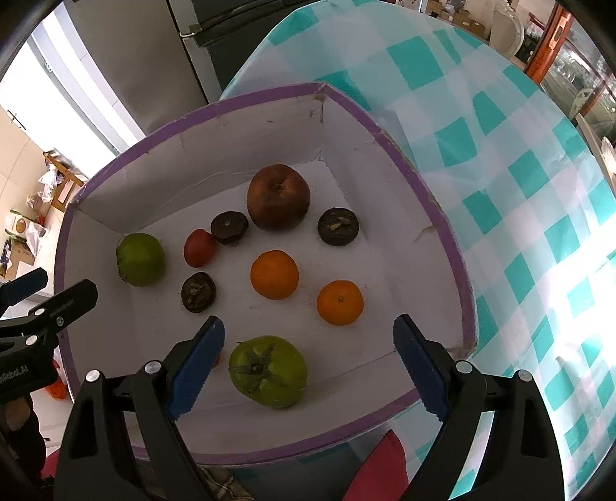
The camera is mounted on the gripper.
The range from the camera to the spot at pixel column 219, row 90 is four hundred sixteen millimetres.
The range from the camera to the spot at pixel column 368, row 369 is one hundred ninety-eight millimetres.
The range from the camera to the spot at pixel column 318, row 179 is two hundred seventy millimetres.
